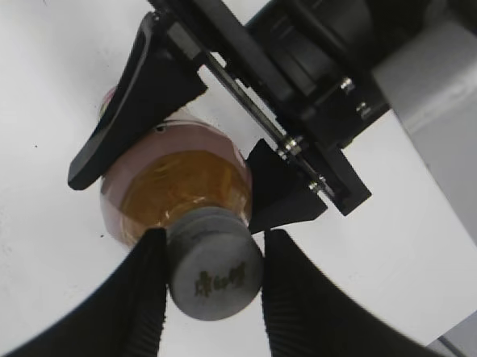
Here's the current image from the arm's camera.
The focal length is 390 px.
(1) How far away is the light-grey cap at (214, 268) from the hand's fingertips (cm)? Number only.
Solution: 1.2
